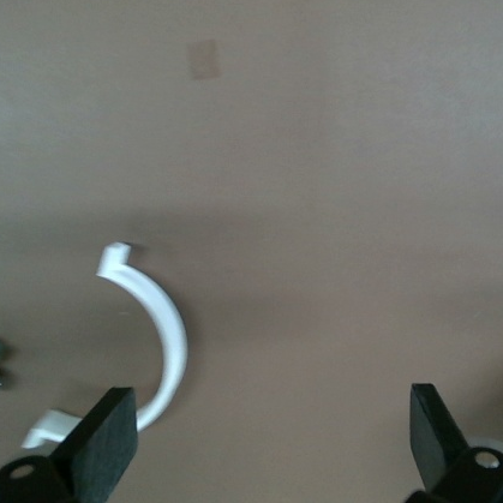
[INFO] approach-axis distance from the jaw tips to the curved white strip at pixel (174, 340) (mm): 232
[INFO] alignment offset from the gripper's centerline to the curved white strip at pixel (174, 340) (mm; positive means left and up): 103, -62
